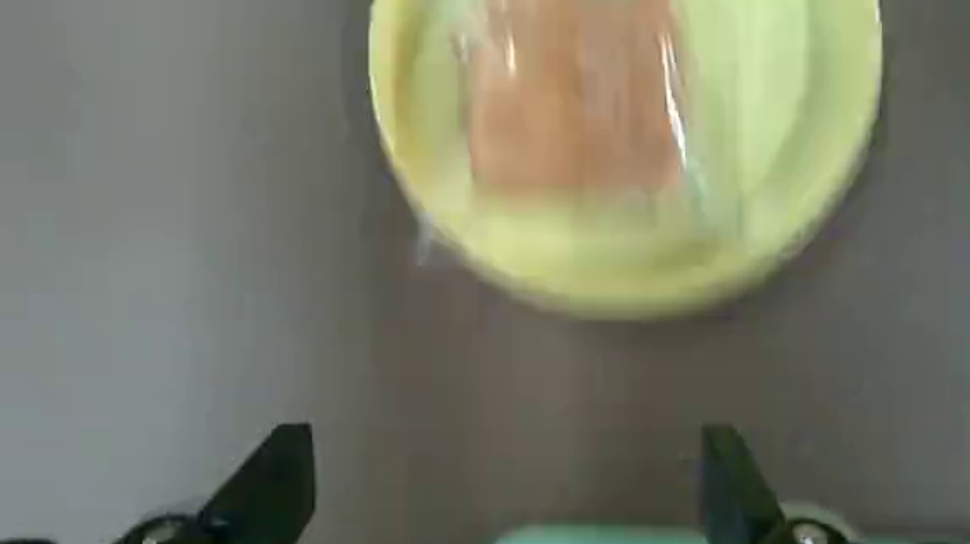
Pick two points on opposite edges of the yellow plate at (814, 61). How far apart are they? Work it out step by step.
True size ≈ 18.9 cm
Opposite edges: (368, 61), (880, 61)
Apparent size = 880 − 368 = 512 px
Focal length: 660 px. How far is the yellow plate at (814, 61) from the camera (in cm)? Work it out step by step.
Distance = focal length × true size ÷ apparent size = 660 × 18.9 ÷ 512 = 24.4 cm
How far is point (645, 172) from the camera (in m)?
0.254
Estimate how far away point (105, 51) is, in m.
0.282
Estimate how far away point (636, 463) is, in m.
0.265
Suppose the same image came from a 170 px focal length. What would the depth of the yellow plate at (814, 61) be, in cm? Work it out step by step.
Distance = focal length × true size ÷ apparent size = 170 × 18.9 ÷ 512 = 6.3 cm
